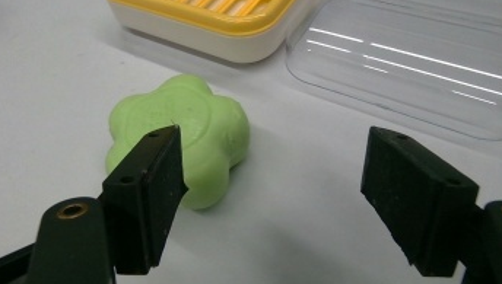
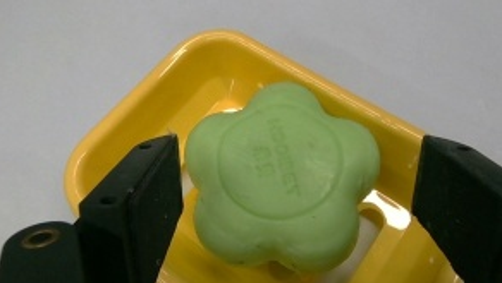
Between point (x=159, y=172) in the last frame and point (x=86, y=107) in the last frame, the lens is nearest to point (x=159, y=172) in the last frame.
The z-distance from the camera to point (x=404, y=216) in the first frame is 80 millimeters.
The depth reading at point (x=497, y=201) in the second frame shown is 68 millimeters.
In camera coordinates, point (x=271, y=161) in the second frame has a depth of 114 millimeters.
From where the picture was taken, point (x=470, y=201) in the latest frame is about 76 millimeters away.
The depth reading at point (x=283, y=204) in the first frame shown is 147 millimeters.
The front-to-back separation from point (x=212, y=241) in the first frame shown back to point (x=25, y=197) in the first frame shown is 22 millimeters.
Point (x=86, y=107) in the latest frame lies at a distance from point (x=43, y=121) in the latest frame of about 22 millimeters.
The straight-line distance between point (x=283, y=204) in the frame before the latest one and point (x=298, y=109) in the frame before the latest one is 57 millimeters.
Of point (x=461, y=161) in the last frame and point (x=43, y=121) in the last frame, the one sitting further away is point (x=43, y=121) in the last frame.
